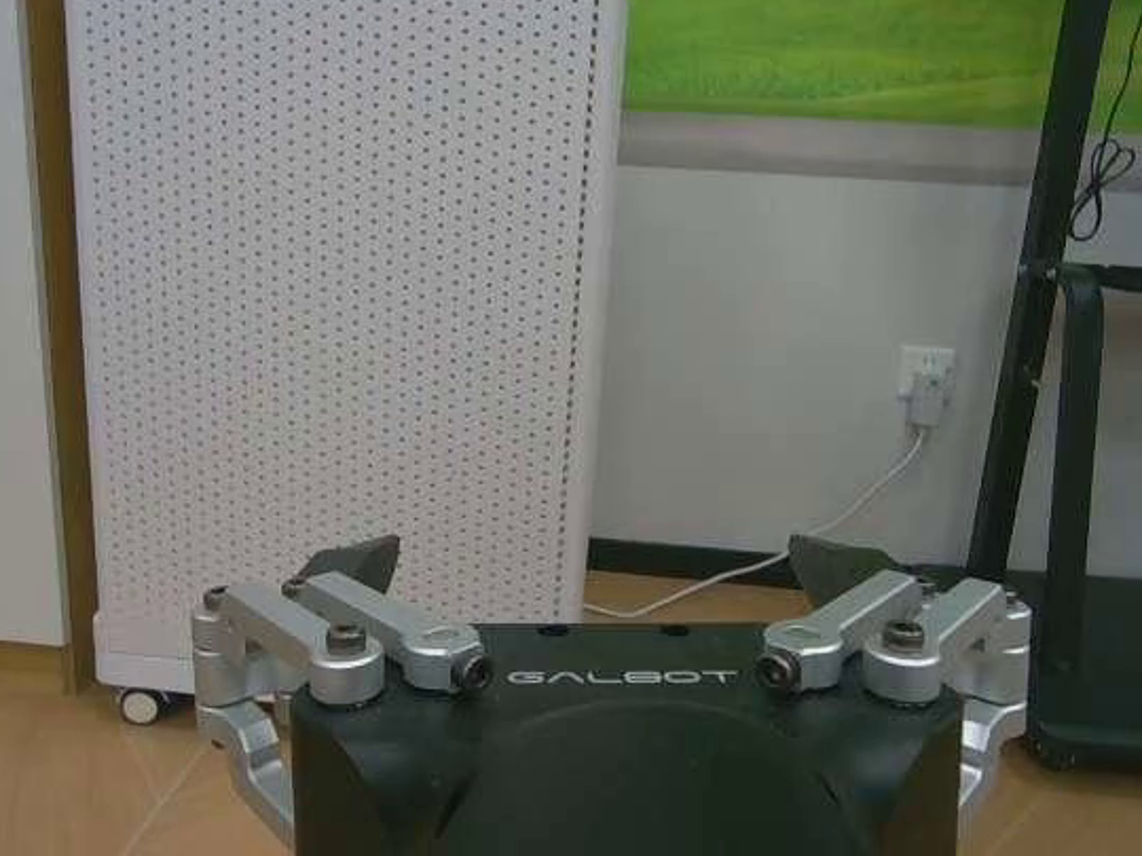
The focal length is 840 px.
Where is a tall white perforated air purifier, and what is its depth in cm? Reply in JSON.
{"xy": [341, 222], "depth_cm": 83.2}
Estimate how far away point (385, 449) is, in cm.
87.7
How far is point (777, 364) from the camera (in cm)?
135.5
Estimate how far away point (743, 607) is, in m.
1.355
